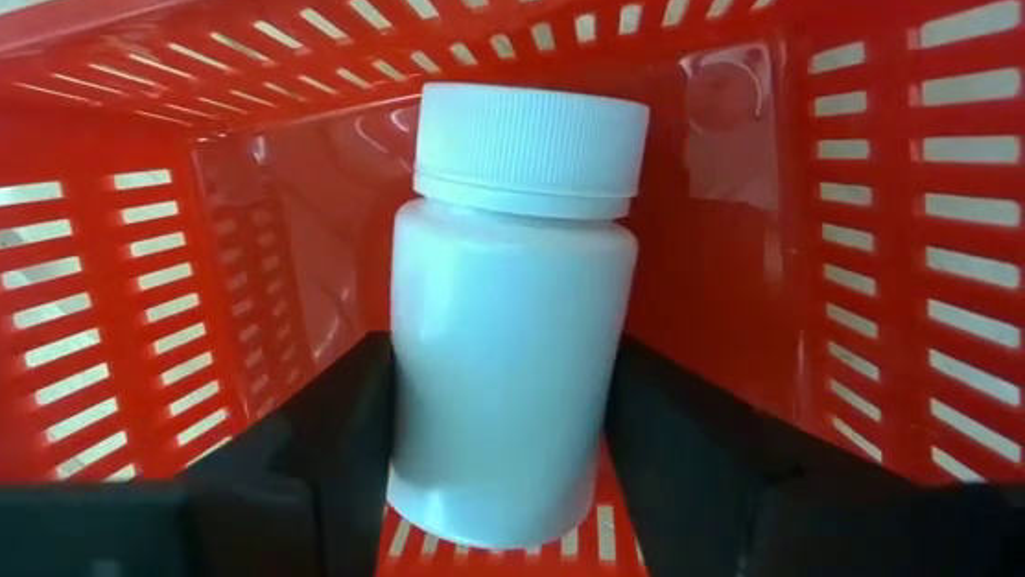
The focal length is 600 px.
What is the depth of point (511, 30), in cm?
9.7
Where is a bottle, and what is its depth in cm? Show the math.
Location: (515, 316)
Endpoints: (392, 308), (621, 329)
Apparent span = sqrt((621 - 392)^2 + (329 - 308)^2) = 230 px
Actual span ≈ 3.4 cm
Depth = focal length * actual span / apparent span = 600 * 3.4 / 230 = 8.9 cm
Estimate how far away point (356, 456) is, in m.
0.074
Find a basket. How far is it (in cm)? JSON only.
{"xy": [107, 176], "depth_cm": 12.1}
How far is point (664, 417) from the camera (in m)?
0.078
